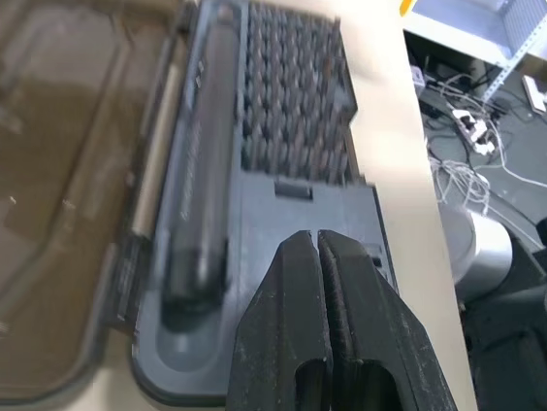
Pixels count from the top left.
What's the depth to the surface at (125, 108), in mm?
153
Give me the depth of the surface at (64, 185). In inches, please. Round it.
5
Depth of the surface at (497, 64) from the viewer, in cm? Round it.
117
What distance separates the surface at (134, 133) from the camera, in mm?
146
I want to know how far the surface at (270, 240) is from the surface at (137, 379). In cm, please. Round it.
5
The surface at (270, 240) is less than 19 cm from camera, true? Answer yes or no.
yes
